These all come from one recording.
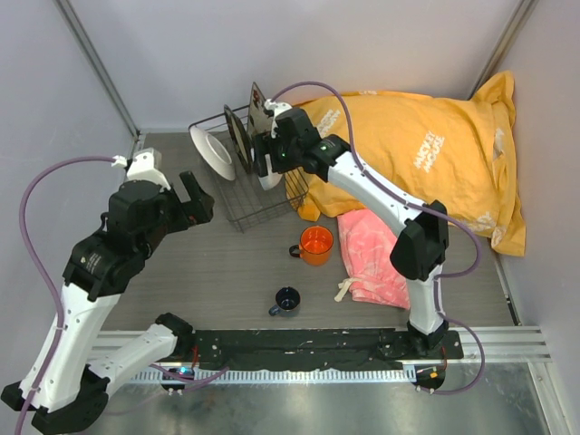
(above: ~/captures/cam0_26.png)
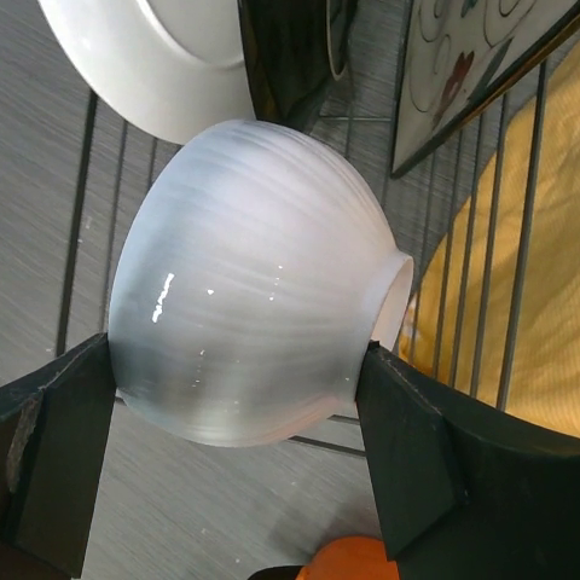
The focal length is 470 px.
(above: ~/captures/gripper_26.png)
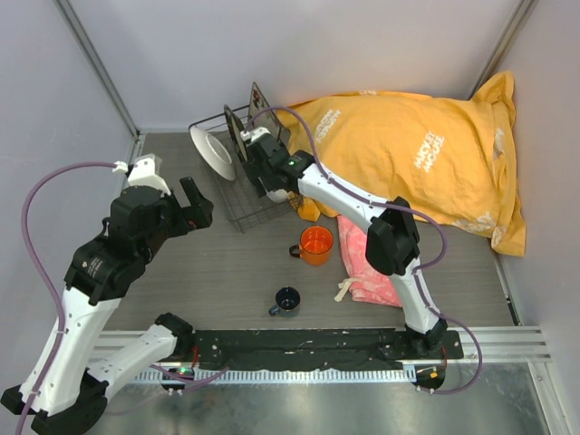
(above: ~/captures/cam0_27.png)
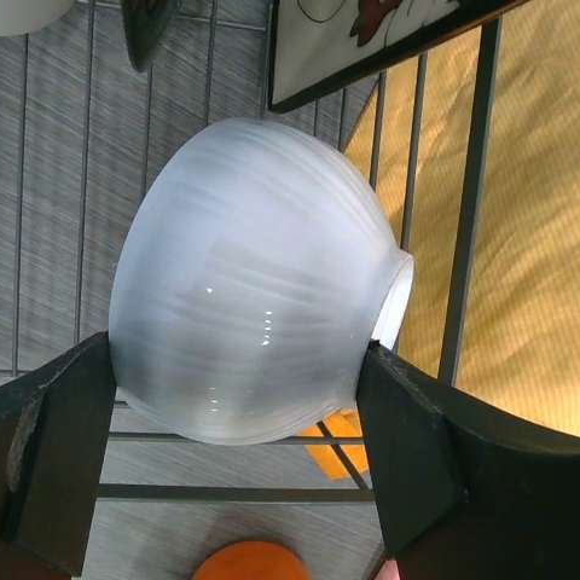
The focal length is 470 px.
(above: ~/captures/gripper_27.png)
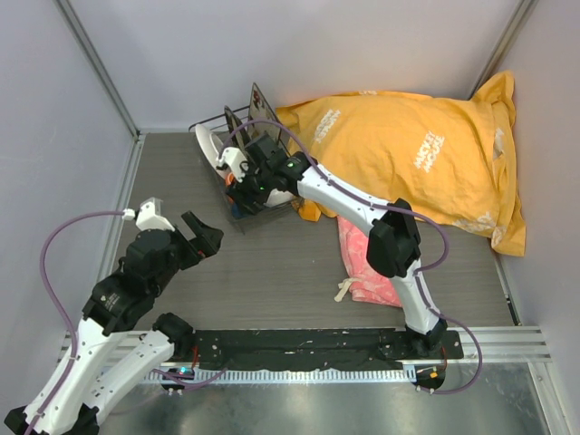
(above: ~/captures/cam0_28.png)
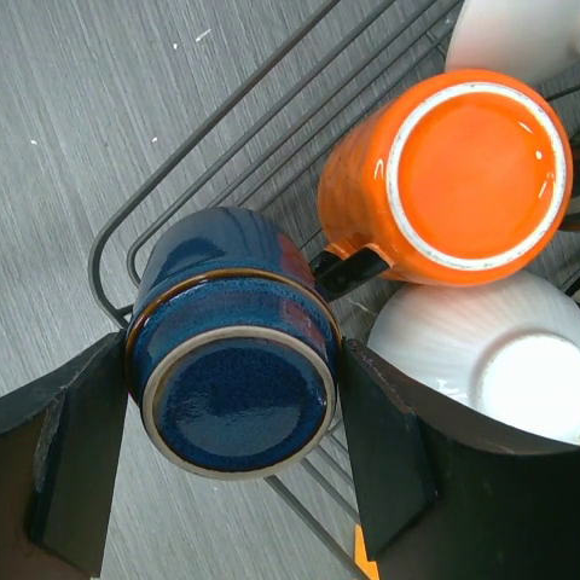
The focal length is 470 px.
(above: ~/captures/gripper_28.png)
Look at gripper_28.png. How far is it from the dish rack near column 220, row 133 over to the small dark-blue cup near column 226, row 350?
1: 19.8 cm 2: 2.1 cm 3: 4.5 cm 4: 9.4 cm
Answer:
1
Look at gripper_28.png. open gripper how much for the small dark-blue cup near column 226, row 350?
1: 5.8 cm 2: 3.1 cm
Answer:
1
